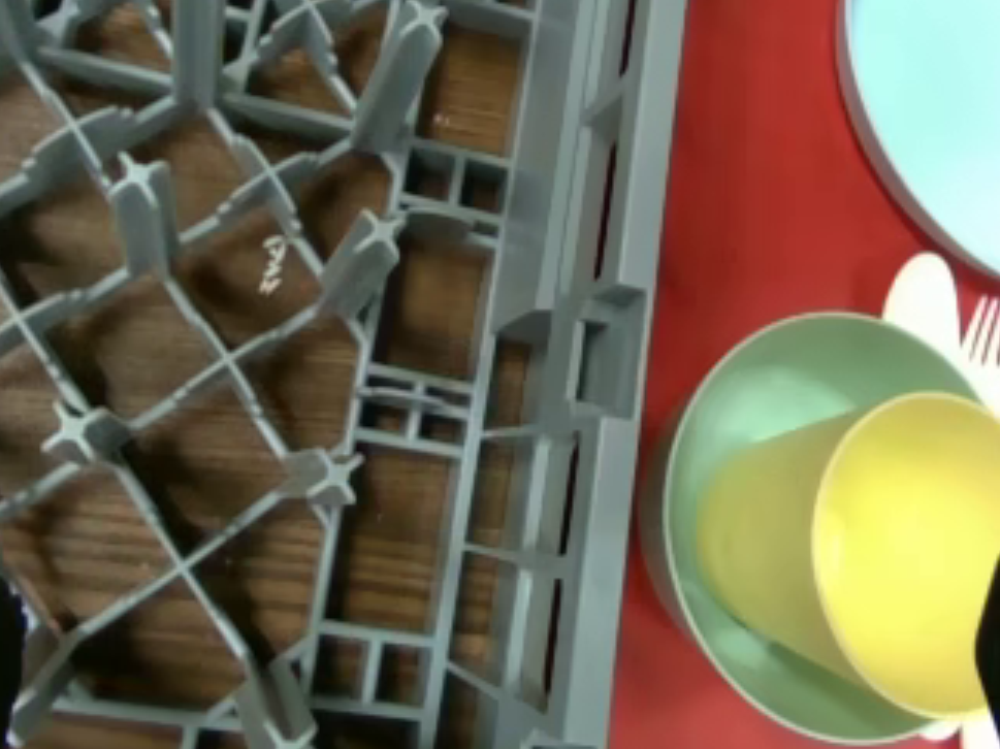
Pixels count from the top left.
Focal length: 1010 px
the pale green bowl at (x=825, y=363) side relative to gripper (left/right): Right
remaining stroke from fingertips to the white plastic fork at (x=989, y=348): 237 millimeters
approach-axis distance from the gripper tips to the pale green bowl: 192 millimeters
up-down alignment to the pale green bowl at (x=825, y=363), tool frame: Down by 97 millimeters
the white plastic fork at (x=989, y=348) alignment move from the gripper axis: Right by 176 millimeters and down by 119 millimeters
